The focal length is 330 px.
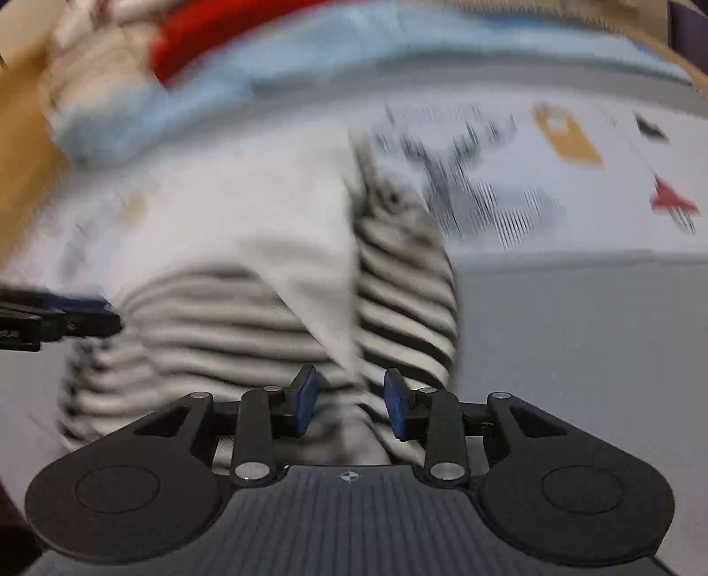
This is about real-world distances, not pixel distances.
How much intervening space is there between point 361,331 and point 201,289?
0.295ft

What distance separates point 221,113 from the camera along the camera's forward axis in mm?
548

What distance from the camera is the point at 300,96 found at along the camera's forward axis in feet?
1.559

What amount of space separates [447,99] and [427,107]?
0.110 feet

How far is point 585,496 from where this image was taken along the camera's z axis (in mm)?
41

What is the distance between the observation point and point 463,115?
0.329 metres

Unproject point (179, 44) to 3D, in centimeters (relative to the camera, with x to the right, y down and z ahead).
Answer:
(-40.2, -58.9, 52.7)

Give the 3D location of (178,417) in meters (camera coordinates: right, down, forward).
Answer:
(-0.048, 0.033, 0.079)

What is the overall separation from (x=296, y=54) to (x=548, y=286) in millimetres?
613

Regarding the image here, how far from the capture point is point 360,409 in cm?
14.4

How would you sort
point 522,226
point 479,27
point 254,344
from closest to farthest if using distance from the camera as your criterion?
1. point 254,344
2. point 522,226
3. point 479,27

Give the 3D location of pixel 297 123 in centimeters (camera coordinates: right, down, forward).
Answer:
(-7.6, -24.1, 41.4)

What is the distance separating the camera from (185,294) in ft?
0.563

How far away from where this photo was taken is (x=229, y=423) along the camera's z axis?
0.275 ft

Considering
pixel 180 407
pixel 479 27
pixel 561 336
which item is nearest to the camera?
pixel 180 407

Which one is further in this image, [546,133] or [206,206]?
[546,133]

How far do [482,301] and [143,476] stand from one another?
20.4cm

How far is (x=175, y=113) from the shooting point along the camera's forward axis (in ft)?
2.036

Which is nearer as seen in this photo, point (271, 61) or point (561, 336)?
point (561, 336)

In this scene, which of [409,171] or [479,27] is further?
[479,27]

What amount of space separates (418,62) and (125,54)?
799 millimetres

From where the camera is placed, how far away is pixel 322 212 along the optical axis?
0.183m

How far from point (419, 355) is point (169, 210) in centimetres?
19.6
